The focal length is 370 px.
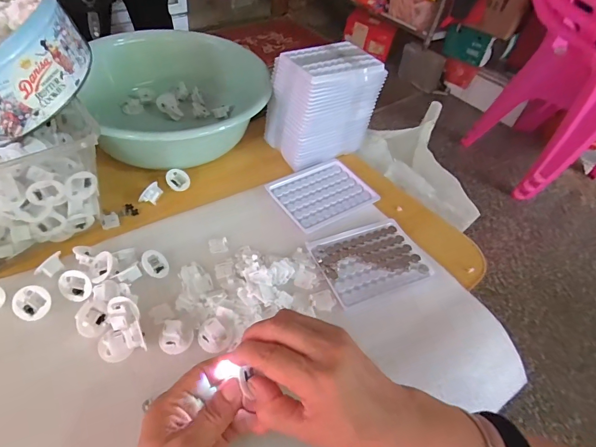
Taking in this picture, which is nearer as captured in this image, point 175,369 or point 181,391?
point 181,391

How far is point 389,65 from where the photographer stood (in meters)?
2.51

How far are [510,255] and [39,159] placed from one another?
1.67 meters

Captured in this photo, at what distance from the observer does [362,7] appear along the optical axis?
250.1cm

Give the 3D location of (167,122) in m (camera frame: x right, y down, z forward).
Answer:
(-0.215, -0.164, 0.584)

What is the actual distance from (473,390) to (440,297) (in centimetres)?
9.6

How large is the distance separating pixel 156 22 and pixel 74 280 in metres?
1.41

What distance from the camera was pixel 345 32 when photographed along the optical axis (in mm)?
2624

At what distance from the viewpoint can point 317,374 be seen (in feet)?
0.75

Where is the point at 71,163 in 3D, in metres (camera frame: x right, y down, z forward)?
(-0.247, -0.065, 0.382)

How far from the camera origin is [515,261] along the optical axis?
1549 mm

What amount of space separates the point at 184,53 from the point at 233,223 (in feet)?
1.03

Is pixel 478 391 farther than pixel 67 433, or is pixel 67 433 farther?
pixel 478 391

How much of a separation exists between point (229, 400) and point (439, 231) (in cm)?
36.2

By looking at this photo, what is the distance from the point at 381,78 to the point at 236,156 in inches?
9.28

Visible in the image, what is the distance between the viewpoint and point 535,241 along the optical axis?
5.445 ft

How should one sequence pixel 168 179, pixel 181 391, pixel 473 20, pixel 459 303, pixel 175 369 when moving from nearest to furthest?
1. pixel 181 391
2. pixel 175 369
3. pixel 459 303
4. pixel 168 179
5. pixel 473 20

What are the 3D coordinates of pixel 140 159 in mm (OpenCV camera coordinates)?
(-209, -85, 472)

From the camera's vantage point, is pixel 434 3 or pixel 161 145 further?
pixel 434 3

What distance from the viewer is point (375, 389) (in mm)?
249

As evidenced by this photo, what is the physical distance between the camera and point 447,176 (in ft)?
2.27

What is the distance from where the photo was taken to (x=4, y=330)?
32.0 cm

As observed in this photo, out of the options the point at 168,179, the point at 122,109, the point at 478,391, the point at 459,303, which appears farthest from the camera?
the point at 122,109
